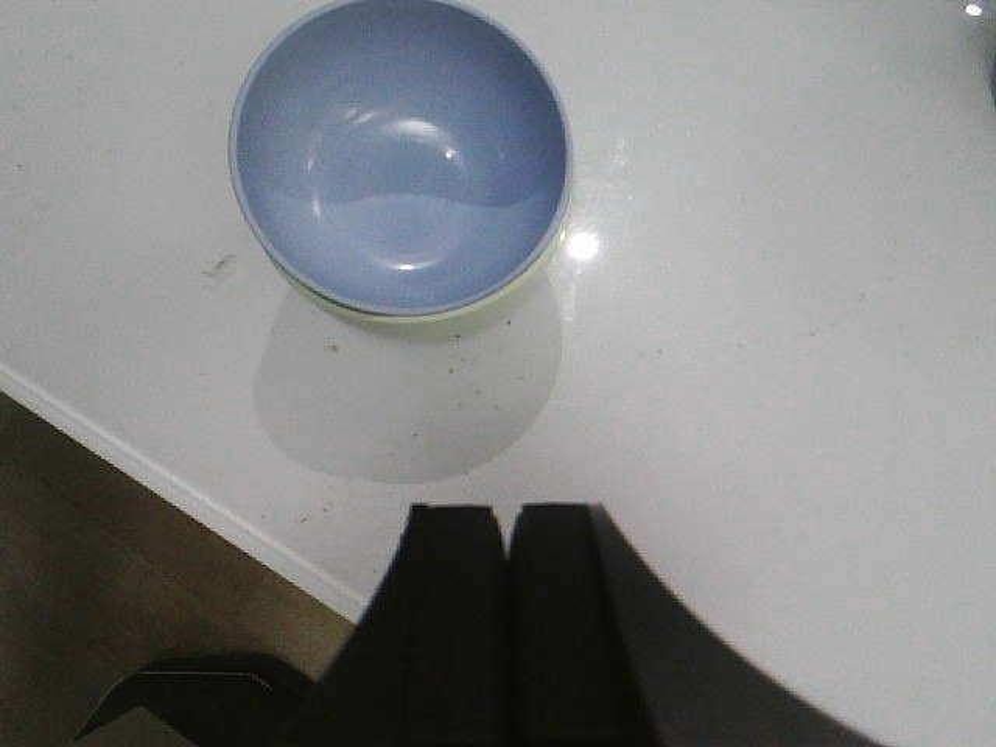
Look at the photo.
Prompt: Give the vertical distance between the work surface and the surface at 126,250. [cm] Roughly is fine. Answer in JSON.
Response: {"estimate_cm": 0}

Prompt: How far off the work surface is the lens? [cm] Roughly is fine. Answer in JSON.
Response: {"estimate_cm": 32}

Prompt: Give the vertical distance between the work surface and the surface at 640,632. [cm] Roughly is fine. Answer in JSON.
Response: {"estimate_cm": 23}

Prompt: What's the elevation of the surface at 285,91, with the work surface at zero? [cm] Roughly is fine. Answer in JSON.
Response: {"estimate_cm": 8}

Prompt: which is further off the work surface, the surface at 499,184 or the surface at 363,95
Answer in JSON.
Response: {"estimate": "surface at 363,95"}

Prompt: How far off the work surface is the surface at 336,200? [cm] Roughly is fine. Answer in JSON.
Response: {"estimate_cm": 3}

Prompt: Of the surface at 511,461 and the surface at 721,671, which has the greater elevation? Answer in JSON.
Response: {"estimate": "surface at 721,671"}

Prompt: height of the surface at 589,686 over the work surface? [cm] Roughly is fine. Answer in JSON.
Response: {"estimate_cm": 23}

